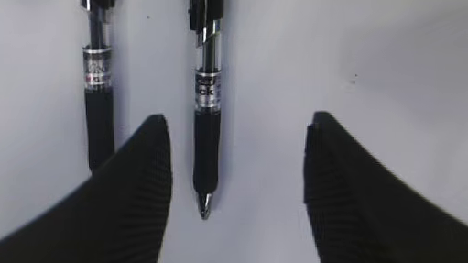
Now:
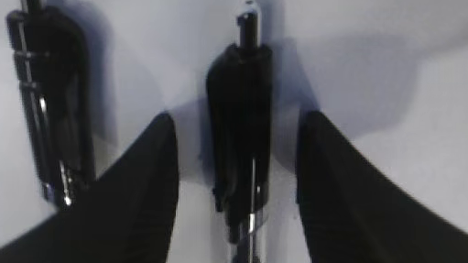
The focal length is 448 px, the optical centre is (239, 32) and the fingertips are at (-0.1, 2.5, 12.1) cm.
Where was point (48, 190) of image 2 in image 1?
out of view
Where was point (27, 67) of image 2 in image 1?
out of view
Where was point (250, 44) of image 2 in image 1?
out of view
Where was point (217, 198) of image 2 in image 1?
[191, 17]
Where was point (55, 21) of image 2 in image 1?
out of view
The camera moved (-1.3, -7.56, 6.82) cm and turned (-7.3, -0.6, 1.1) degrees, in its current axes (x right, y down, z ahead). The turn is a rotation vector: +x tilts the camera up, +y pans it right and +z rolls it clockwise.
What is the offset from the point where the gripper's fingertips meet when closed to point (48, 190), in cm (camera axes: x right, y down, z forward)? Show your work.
In image 1: out of view, so can't triangulate
Depth ≈ 11.5 cm
Right of the camera = (x − centre x) × depth / focal length = (48 − 239) × 11.5 / 448 = -4.9 cm
Down from the camera = (y − centre y) × depth / focal length = (190 − 32) × 11.5 / 448 = 4.1 cm
From the fingertips = (right, down, depth) − fingertips = (-4.9, 4.1, 11.5) − (-0.1, 2.5, 12.1) = (-4.8, 1.6, -0.6) cm
Between the fingers? maybe
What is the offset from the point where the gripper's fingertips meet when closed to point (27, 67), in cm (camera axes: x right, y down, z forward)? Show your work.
In image 1: out of view, so can't triangulate
Depth ≈ 10.3 cm
Right of the camera = (x − centre x) × depth / focal length = (27 − 239) × 10.3 / 448 = -4.9 cm
Down from the camera = (y − centre y) × depth / focal length = (67 − 32) × 10.3 / 448 = 0.8 cm
From the fingertips = (right, down, depth) − fingertips = (-4.9, 0.8, 10.3) − (-0.1, 2.5, 12.1) = (-4.8, -1.7, -1.8) cm
Between the fingers? no
